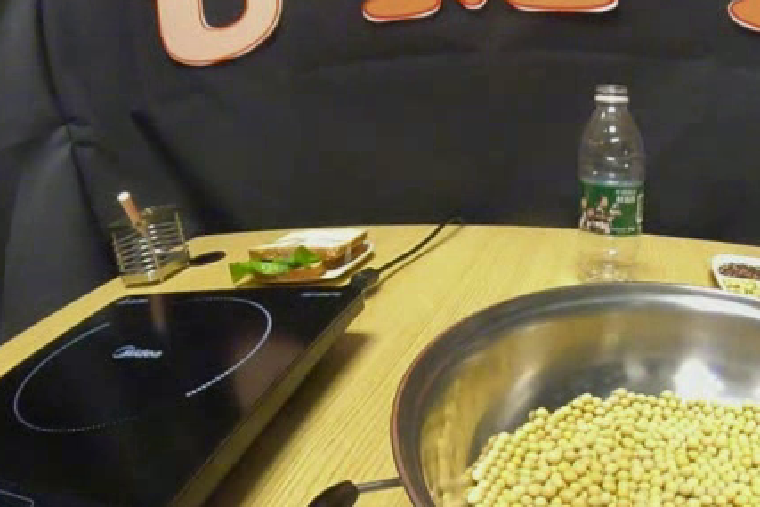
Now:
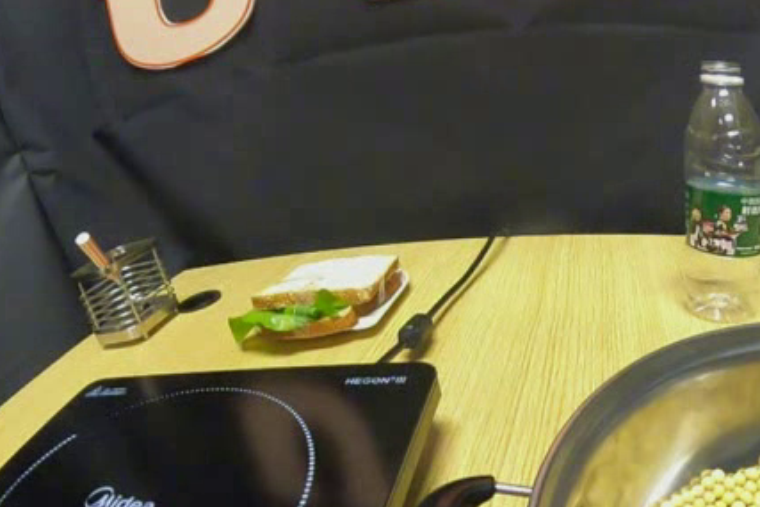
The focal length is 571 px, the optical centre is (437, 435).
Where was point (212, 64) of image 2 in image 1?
[240, 66]
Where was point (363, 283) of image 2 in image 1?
[334, 245]
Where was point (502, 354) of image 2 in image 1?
[427, 298]
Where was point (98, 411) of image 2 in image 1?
[126, 310]
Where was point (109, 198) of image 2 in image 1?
[139, 171]
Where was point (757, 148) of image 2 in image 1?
[634, 152]
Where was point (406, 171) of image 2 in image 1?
[387, 168]
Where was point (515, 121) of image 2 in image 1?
[479, 132]
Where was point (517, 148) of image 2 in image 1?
[478, 154]
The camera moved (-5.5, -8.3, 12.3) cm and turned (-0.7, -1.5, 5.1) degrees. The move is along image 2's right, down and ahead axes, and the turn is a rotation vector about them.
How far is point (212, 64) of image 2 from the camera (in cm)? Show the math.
Match in image 1: (240, 66)
Lens distortion: too large to triangulate
Depth ~ 52.4 cm
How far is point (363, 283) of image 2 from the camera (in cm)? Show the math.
Match in image 1: (334, 245)
Lens distortion: too large to triangulate
Depth ~ 40.7 cm
